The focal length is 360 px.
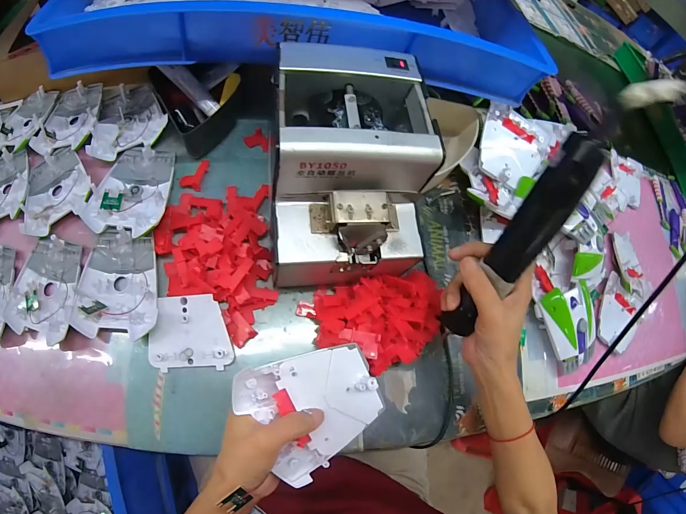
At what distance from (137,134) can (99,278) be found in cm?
17.2

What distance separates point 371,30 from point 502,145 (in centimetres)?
20.8

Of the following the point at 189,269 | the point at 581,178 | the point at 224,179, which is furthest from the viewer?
the point at 224,179

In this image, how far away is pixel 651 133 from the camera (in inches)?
26.65

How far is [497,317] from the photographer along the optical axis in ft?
0.868

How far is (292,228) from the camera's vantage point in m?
0.283

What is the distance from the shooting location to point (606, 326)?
40.4 centimetres

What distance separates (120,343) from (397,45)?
384 millimetres

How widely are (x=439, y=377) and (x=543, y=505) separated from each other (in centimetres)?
19.2

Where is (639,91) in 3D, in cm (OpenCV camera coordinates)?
(19.7, -11.6, 16.3)

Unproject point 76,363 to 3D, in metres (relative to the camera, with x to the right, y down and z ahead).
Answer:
(-0.263, 0.099, 0.272)

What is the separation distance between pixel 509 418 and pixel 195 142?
410 millimetres

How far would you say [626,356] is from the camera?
408 mm

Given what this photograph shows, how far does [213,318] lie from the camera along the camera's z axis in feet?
1.005

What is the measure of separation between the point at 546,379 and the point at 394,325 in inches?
8.77

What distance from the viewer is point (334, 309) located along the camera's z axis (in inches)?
12.92

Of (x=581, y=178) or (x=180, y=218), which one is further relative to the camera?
(x=180, y=218)

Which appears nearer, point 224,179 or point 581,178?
point 581,178

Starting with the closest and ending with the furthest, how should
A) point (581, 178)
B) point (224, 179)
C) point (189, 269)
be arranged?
point (581, 178) < point (189, 269) < point (224, 179)

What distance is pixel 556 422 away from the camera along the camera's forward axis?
62.7 cm

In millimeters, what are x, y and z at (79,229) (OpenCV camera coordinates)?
(-278, -31, 306)

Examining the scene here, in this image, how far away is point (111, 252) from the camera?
310 mm
